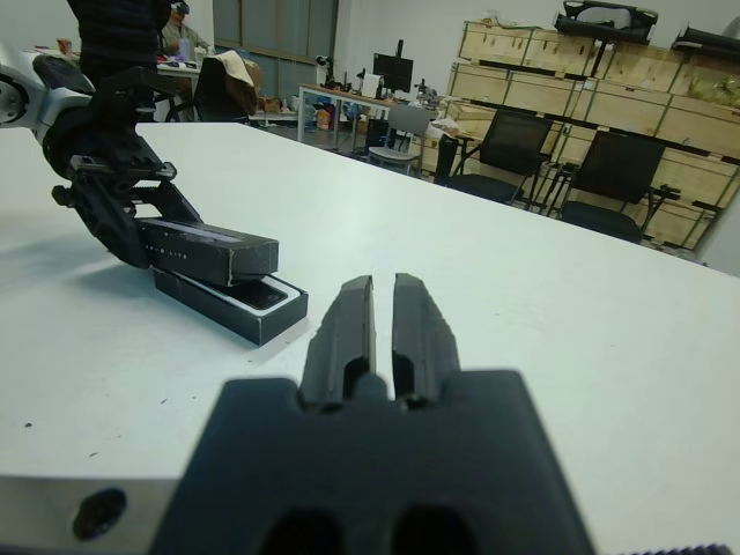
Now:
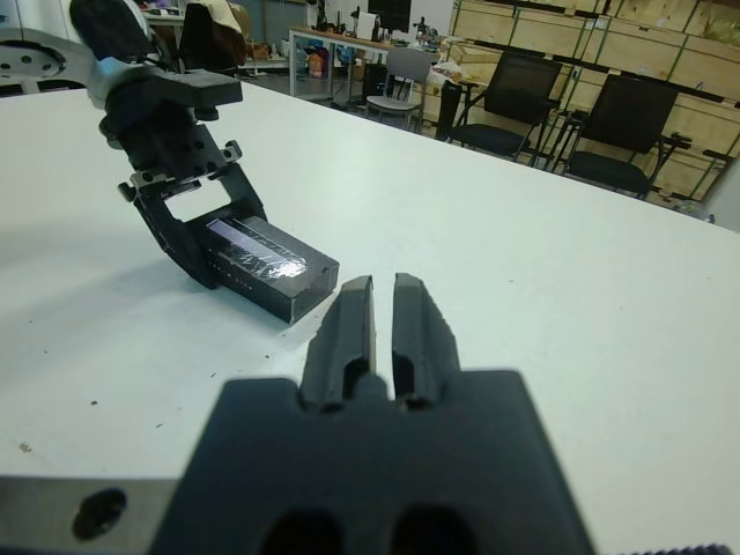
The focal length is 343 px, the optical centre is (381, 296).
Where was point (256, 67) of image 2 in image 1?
[267, 119]
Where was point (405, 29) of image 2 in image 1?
[407, 89]
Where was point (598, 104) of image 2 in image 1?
[588, 158]
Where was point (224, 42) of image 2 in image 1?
[236, 93]
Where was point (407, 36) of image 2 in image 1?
[409, 95]
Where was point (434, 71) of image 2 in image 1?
[432, 126]
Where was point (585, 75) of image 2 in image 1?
[575, 132]
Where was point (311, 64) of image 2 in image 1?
[319, 118]
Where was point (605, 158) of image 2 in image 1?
[597, 208]
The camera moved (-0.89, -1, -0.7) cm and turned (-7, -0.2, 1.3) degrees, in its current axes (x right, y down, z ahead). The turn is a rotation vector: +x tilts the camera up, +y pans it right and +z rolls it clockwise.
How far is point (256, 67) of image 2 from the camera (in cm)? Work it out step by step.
Match in image 1: (267, 119)
Lens distortion: small
Corrected for the turn = (267, 119) rotated by (7, 0.2, -1.3) degrees = (255, 65)
Disparity in y = 65 − 67 = -2 px, too small to triangulate
Estimated depth ≈ 413.1 cm
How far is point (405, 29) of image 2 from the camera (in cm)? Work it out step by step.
Match in image 1: (407, 89)
Lens distortion: small
Corrected for the turn = (407, 89) rotated by (7, 0.2, -1.3) degrees = (405, 26)
Disparity in y = 26 − 29 = -3 px, too small to triangulate
Estimated depth ≈ 347.0 cm
